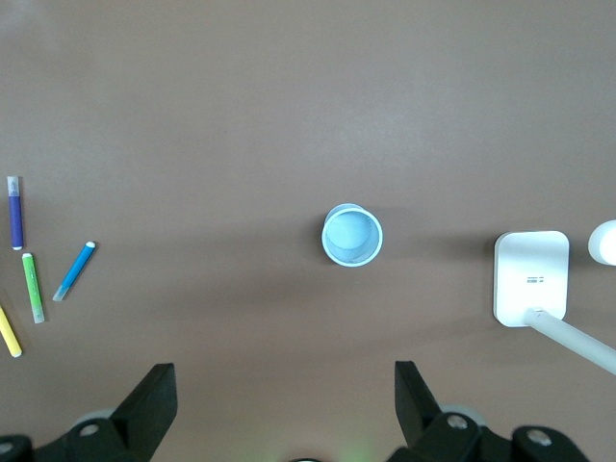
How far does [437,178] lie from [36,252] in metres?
0.736

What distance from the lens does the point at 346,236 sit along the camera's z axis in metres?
0.642

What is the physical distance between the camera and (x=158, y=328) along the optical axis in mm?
694

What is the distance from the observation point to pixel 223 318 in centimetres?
68.4

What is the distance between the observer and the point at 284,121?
2.056ft

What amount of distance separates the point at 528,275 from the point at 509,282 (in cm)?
3.3

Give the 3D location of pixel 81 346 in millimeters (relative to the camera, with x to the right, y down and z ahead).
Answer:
(-439, 218, 707)

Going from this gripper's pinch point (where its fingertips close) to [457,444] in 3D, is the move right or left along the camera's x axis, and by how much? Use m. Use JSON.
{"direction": "right", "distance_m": 0.048}

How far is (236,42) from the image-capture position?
0.611m

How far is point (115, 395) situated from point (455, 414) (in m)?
0.789

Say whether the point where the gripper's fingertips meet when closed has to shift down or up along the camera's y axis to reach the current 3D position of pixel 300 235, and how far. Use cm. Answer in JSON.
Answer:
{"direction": "up", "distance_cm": 5.5}

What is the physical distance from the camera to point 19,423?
738 mm

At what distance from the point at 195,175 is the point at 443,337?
525 millimetres

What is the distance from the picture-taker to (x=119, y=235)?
671 millimetres

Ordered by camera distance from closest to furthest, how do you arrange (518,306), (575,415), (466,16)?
(466,16) → (518,306) → (575,415)

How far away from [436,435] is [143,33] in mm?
717

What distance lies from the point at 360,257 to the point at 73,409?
64.5 centimetres

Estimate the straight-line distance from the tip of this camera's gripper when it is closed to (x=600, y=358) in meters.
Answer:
0.480

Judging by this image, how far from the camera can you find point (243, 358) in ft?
2.276

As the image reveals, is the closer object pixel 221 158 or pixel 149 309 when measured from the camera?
pixel 221 158

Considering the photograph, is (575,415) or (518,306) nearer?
(518,306)

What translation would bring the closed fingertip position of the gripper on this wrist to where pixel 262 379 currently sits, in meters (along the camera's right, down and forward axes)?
(-0.080, 0.217, 0.535)

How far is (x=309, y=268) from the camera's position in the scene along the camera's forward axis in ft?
2.172

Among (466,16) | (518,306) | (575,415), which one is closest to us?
(466,16)

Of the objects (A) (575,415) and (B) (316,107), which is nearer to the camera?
(B) (316,107)

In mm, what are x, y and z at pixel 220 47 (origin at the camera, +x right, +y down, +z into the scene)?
(-148, -307, 614)

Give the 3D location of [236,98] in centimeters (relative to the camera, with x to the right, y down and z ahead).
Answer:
(-12.4, -22.5, 62.5)
